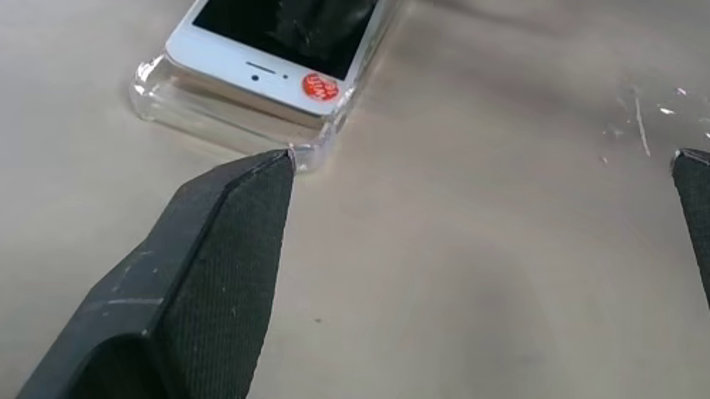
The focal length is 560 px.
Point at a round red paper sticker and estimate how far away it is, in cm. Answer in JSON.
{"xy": [317, 87], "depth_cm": 17.0}
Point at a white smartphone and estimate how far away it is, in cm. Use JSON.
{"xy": [223, 42], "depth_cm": 17.2}
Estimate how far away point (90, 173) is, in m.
0.138
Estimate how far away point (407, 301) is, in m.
0.137
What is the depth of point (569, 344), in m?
0.139
